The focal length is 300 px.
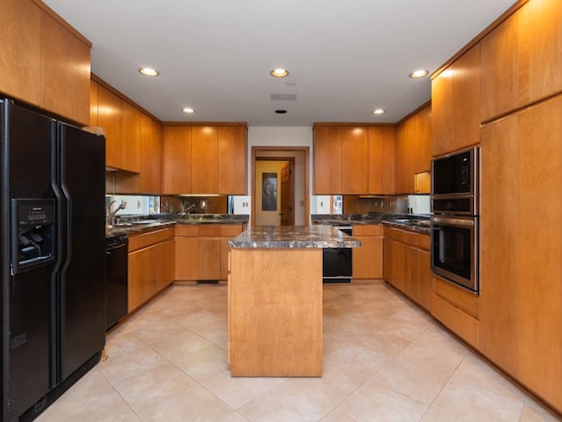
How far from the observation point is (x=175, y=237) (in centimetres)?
413

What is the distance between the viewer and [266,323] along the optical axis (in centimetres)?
189

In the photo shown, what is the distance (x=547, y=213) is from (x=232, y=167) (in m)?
3.70

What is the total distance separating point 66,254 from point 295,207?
447 centimetres

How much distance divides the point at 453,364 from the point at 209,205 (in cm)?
374

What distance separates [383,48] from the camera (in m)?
2.34

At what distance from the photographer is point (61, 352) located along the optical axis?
5.73 feet

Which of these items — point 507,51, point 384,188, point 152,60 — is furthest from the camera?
point 384,188

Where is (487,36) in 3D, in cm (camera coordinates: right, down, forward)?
(146, -123, 204)

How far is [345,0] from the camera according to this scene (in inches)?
70.3

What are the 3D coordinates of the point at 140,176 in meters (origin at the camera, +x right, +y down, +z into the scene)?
(-1.80, -0.45, 3.86)

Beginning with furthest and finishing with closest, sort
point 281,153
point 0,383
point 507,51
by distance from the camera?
point 281,153
point 507,51
point 0,383

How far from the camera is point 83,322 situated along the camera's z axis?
1.94m

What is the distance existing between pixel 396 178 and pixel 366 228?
0.96 metres

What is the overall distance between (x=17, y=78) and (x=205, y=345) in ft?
7.03

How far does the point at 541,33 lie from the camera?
1616 millimetres

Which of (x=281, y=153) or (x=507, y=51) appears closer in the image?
(x=507, y=51)

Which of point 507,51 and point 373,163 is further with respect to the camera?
point 373,163

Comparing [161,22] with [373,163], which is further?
[373,163]

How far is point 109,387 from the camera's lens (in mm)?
1845

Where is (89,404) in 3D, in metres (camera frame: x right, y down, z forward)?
(-1.08, 1.09, 1.69)

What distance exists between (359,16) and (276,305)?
77.5 inches

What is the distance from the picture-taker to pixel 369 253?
4.14 m
